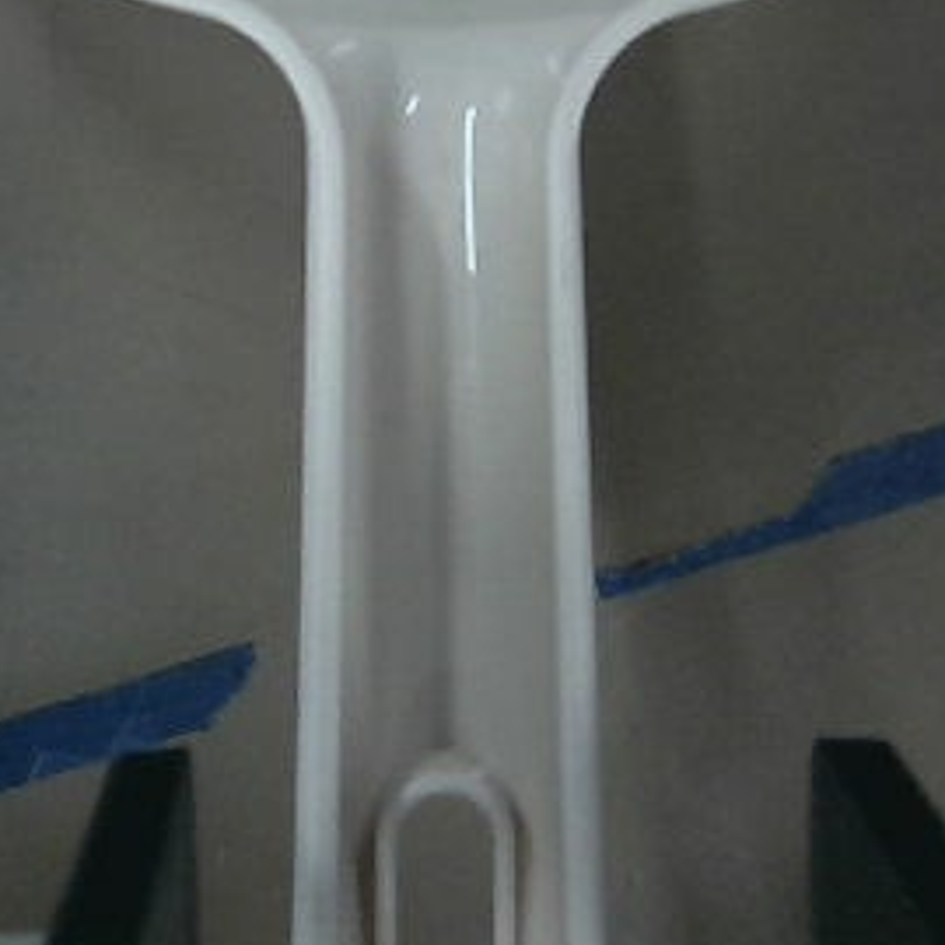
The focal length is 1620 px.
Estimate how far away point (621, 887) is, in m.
0.239
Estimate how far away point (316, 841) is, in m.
0.160
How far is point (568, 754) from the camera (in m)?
0.162
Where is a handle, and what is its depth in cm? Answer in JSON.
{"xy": [446, 442], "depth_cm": 17.5}
